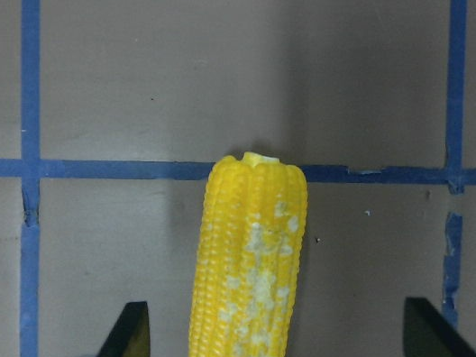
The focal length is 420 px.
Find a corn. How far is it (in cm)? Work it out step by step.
Position in the image: (257, 196)
Edges: (197, 260), (296, 273)
Size in pixels = sqrt((296 - 197)**2 + (273 - 260)**2) = 100 px
Actual size ~ 4.5 cm
Depth = focal length * actual size / size in pixels = 420 * 4.5 / 100 = 18.9 cm
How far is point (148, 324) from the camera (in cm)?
14.6
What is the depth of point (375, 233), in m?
0.225
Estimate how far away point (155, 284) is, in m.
0.221
